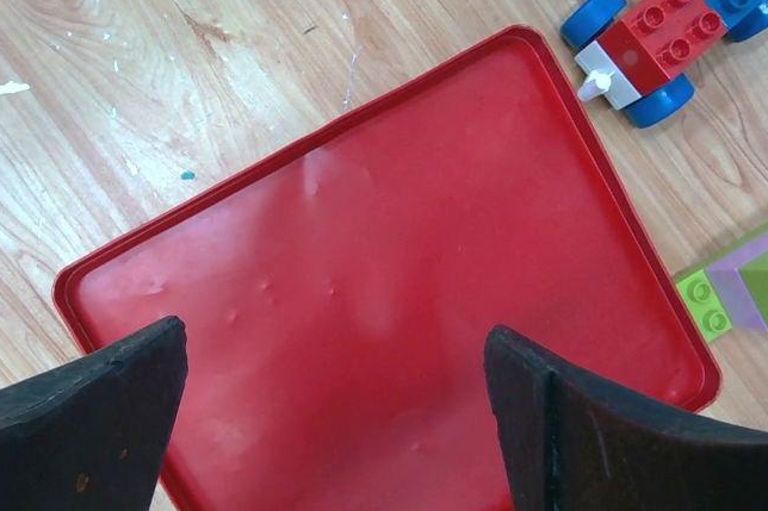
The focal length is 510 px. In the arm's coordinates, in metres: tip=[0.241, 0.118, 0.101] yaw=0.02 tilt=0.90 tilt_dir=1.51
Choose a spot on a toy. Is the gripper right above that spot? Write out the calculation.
Toy: at (639, 49)
Going straight down, the gripper lands at: (325, 313)
Gap right in the image ~ 0.124 m
Gap up in the image ~ 0.106 m
Image right, in the arm's axes = (cos(yaw), sin(yaw)) = (cos(0.02), sin(0.02)) = (1.000, 0.020)
Image up, in the arm's axes = (-sin(yaw), cos(yaw)) = (-0.020, 1.000)
Move = gap right * image right + gap up * image up = 0.124 * (1.000, 0.020) + 0.106 * (-0.020, 1.000) = (0.122, 0.108) m
New position = tip + move = (0.241, 0.118) + (0.122, 0.108) = (0.363, 0.226) m
Distance to move = sqrt(0.122**2 + 0.108**2) = 0.163 m
Lined up (within 0.02 m)? 0.163 >= 0.02, so no
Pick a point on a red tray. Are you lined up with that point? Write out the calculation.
Red tray: at (435, 224)
Going straight down, the gripper lands at: (325, 313)
Gap right in the image ~ 0.052 m
Gap up in the image ~ 0.040 m
Image right, in the arm's axes = (cos(yaw), sin(yaw)) = (cos(0.02), sin(0.02)) = (1.000, 0.020)
Image up, in the arm's axes = (-sin(yaw), cos(yaw)) = (-0.020, 1.000)
Move = gap right * image right + gap up * image up = 0.052 * (1.000, 0.020) + 0.040 * (-0.020, 1.000) = (0.051, 0.041) m
New position = tip + move = (0.241, 0.118) + (0.051, 0.041) = (0.292, 0.159) m
Distance to move = sqrt(0.051**2 + 0.041**2) = 0.065 m
Lined up (within 0.02 m)? 0.065 >= 0.02, so no
